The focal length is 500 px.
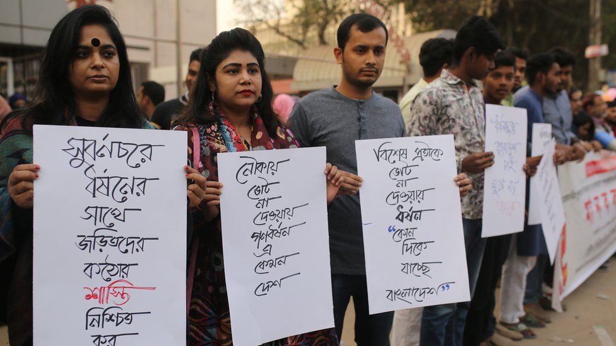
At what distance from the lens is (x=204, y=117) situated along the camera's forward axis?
6.18 feet

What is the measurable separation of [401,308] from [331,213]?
0.53 meters

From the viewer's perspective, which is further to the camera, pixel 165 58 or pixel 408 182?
pixel 165 58

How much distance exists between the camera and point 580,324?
4.40 metres

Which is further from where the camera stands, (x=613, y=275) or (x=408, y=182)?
(x=613, y=275)

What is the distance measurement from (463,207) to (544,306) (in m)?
2.66

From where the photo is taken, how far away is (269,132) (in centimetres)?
204

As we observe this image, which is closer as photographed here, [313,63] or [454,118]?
[454,118]

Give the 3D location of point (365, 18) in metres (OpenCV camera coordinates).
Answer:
(0.28, -0.75, 2.42)

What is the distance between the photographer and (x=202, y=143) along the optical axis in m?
1.84

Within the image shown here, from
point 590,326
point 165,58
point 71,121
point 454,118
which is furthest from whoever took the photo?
point 165,58

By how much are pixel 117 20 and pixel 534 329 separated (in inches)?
160

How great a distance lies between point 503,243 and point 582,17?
69.6 ft

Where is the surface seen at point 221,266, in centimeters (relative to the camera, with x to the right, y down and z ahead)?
(-32, 34, 182)

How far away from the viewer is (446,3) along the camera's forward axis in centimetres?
1922

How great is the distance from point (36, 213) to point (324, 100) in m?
1.37

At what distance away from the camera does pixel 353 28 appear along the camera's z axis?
2.43 m

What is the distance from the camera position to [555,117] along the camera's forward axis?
4.27 m

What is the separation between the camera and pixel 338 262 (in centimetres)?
231

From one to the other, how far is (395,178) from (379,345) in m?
0.84

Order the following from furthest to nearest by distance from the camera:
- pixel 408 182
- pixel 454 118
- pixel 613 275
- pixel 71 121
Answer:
pixel 613 275, pixel 454 118, pixel 408 182, pixel 71 121

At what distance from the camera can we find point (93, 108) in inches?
69.6

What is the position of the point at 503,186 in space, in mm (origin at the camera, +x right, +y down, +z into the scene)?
(1177, 80, 2986)
